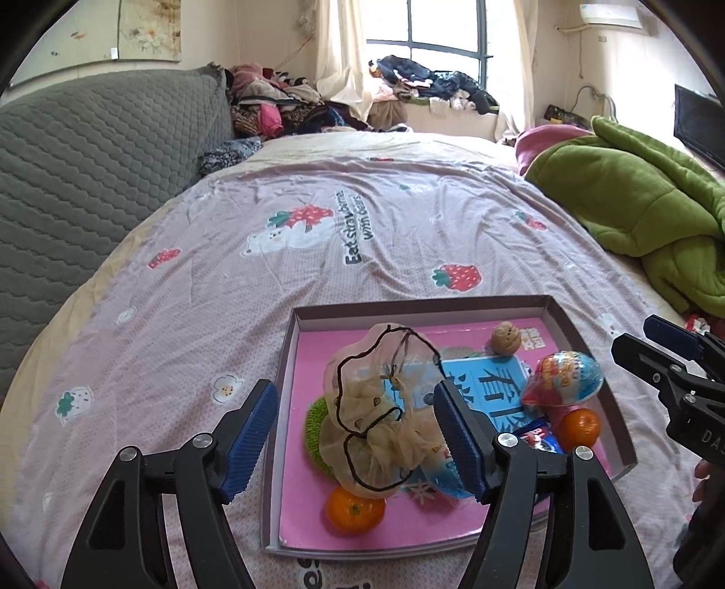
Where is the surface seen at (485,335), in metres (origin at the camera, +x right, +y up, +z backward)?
(0.134, -0.026, -0.275)

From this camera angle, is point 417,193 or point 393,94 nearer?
point 417,193

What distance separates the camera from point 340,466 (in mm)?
155

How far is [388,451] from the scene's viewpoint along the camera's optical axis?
0.498 feet

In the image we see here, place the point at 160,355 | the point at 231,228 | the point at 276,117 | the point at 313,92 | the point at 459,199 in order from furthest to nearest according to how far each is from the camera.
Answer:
the point at 313,92, the point at 276,117, the point at 459,199, the point at 231,228, the point at 160,355

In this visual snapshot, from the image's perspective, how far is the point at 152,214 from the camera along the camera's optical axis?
0.669m

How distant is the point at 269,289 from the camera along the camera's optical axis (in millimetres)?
340

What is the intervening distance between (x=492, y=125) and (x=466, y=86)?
481mm

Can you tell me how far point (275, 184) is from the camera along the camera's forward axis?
2.011ft

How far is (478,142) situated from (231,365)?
150.2cm

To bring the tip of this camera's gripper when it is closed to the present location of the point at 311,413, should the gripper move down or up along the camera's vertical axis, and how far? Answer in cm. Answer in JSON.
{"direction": "down", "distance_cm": 4.3}

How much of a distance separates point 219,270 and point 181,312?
0.089 meters

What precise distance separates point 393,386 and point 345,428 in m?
0.039

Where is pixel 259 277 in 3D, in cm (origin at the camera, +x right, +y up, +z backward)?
(-13.2, 4.5, -35.6)

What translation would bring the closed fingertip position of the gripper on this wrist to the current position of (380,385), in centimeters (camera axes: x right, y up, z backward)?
(1.4, -1.1, -3.7)

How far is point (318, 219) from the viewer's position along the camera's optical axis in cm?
46.6

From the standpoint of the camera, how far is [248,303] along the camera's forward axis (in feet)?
1.053

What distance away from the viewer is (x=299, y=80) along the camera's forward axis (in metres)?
1.661

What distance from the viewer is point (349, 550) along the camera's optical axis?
0.138 meters

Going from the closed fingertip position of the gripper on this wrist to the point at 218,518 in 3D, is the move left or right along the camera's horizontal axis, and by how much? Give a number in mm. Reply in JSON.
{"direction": "left", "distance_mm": 33}

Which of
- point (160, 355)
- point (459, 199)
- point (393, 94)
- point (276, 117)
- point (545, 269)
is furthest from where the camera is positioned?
point (393, 94)

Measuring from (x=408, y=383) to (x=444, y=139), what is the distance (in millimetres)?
1346

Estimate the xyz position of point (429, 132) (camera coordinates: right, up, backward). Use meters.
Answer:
(0.674, 1.695, -2.203)

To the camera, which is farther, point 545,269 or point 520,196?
point 520,196

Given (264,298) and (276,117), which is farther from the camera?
(276,117)

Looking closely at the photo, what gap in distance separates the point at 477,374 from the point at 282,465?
188mm

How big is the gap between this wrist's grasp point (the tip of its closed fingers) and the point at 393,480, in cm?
7.2
